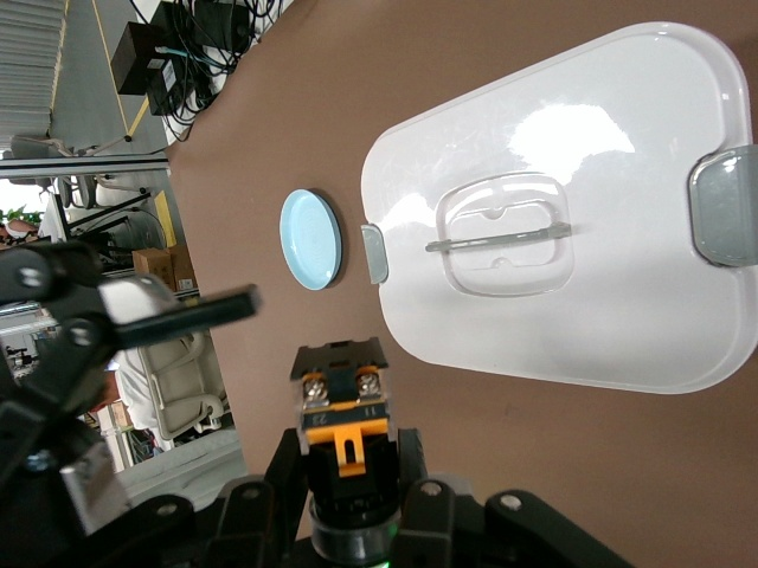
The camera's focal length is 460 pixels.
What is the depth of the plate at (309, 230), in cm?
86.0
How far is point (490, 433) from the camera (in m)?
0.63
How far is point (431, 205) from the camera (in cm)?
42.9
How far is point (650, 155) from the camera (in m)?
0.28
